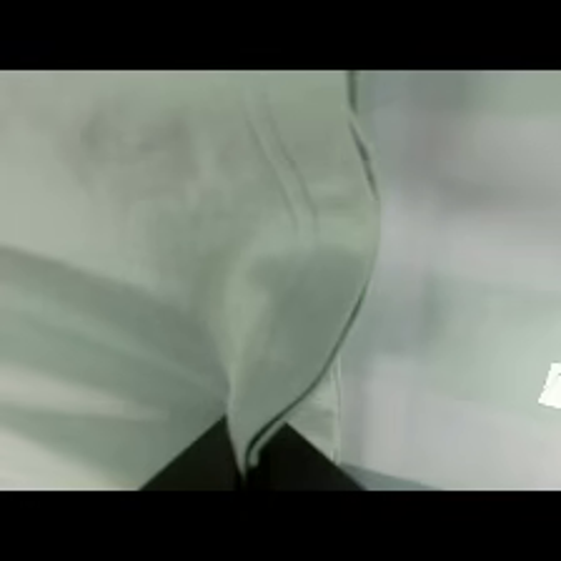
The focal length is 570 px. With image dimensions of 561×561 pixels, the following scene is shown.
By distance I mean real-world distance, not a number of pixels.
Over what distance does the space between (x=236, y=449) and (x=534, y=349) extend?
90mm

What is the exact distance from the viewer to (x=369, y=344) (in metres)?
0.188

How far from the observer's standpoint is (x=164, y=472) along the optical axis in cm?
13.9

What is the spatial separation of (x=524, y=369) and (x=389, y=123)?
3.27 inches

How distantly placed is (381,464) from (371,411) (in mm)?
26

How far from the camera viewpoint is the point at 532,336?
16.2cm

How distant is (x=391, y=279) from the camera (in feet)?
0.561

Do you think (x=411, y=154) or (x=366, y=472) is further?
(x=366, y=472)

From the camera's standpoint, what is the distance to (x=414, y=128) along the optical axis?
0.465 ft

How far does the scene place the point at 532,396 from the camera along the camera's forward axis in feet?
0.572

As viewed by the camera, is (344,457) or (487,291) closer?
(487,291)

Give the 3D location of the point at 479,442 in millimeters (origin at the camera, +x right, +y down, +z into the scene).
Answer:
(79, 44, 192)

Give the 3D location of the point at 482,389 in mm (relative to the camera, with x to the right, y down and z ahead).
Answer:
(75, 24, 180)

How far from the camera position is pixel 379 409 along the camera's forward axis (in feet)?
0.665

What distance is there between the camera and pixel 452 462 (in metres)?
0.202

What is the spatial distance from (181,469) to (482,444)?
0.109 meters

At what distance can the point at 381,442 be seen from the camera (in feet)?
0.692

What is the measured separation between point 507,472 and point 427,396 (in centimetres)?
3.9

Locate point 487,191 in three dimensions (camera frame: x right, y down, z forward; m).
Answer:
(0.061, -0.030, 0.143)

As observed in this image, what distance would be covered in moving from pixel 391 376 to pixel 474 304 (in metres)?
0.041
